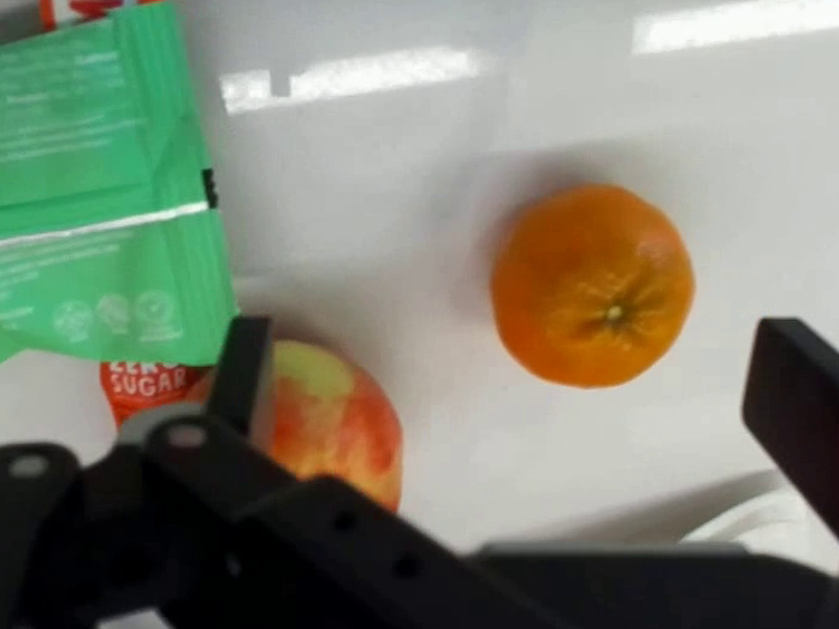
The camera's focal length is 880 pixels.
[request] Would the apple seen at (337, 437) have a smaller row number than the round clementine seen at (594, 268) in an image array where row 0 is the top?
[reply] No
[request] To wedge a folded napkin into the gap between the apple and the round clementine seen at (594, 268), which side of the round clementine seen at (594, 268) should it go against, from the camera's view: right or left?
[reply] Left
[request] After rotating the image 180 degrees, does the apple appear to the left of the round clementine seen at (594, 268)?
[reply] No
